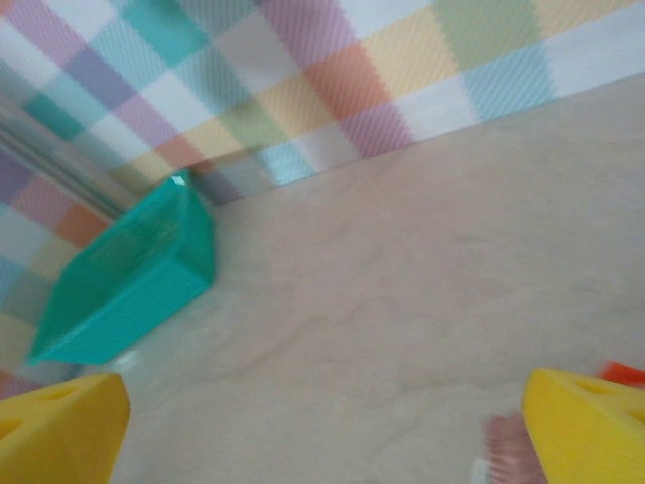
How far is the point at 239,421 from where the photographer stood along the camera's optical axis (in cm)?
44.7

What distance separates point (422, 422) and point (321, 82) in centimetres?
41.5

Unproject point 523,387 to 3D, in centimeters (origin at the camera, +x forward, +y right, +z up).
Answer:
(31.1, 16.3, -11.4)

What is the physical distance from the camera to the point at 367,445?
13.75 inches

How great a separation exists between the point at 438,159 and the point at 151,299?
46.6cm

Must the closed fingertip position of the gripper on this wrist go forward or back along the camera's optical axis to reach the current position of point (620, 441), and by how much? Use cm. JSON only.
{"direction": "back", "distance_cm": 2.8}

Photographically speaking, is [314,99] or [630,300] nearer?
[630,300]

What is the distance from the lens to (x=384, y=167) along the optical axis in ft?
1.854

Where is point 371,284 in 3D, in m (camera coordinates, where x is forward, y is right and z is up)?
(0.454, 0.061, -0.048)

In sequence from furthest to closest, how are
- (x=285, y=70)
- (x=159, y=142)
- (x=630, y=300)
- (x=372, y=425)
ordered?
1. (x=159, y=142)
2. (x=285, y=70)
3. (x=372, y=425)
4. (x=630, y=300)

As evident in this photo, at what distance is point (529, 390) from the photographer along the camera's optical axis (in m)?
0.092

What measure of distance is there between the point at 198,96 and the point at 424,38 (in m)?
0.333

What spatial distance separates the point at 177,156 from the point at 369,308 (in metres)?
0.474

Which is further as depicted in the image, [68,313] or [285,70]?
[68,313]

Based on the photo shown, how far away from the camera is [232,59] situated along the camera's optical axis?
1.715 ft

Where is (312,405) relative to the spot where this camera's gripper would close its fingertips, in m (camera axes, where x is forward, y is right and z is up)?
(0.312, -0.006, -0.132)

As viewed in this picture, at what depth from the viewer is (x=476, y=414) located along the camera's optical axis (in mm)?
314

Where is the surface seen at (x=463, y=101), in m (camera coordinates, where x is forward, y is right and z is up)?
(0.488, 0.180, 0.176)

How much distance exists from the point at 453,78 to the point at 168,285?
0.484 metres

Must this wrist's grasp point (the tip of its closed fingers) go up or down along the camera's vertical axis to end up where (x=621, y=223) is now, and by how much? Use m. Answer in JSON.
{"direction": "up", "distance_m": 0.052}

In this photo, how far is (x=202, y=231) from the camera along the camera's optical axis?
2.184ft

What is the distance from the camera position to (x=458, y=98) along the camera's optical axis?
1.600ft

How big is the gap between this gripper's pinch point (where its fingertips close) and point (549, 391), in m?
0.049

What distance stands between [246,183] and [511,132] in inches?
17.46

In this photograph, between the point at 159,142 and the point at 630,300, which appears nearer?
the point at 630,300

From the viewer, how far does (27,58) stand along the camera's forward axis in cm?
60.6

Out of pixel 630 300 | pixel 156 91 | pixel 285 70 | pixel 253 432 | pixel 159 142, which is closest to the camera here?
pixel 630 300
